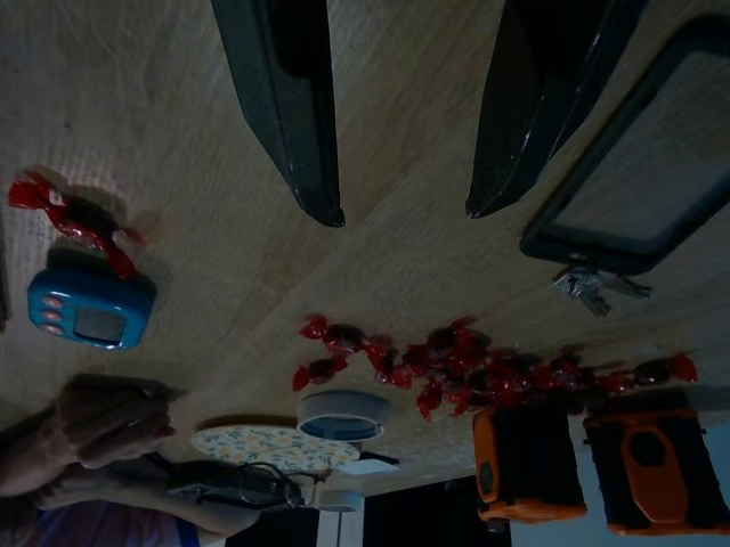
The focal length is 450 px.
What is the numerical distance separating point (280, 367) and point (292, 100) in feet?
0.97

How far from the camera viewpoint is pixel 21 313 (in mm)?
281

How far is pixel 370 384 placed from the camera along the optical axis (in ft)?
1.20

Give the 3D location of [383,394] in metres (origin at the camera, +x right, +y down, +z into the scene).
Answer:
(0.013, 0.100, 0.383)

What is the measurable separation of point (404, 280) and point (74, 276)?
16.7cm

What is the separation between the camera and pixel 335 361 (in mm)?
326

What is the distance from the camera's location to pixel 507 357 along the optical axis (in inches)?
12.40

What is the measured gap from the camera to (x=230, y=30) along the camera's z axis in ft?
0.20

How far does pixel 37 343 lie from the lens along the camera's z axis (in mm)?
317

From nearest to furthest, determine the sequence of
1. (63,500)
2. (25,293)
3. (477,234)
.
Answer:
(477,234)
(25,293)
(63,500)

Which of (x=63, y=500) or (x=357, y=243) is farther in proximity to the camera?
(x=63, y=500)

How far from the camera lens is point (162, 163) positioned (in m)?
0.18

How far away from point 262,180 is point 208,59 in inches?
2.03

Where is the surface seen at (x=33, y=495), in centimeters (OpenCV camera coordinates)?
(-44.0, 28.9, 59.0)

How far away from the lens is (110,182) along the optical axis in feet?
0.61

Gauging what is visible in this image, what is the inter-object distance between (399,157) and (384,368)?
175 millimetres

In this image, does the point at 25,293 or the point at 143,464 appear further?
the point at 143,464

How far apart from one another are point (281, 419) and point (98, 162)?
13.12 inches

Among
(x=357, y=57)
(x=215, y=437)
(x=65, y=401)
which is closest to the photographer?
(x=357, y=57)

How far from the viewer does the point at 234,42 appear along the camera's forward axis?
0.207 ft

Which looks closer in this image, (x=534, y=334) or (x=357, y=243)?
(x=357, y=243)

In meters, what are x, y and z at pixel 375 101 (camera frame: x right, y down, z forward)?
(0.003, -0.058, 0.152)

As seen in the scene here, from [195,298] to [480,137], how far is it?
21.0 cm
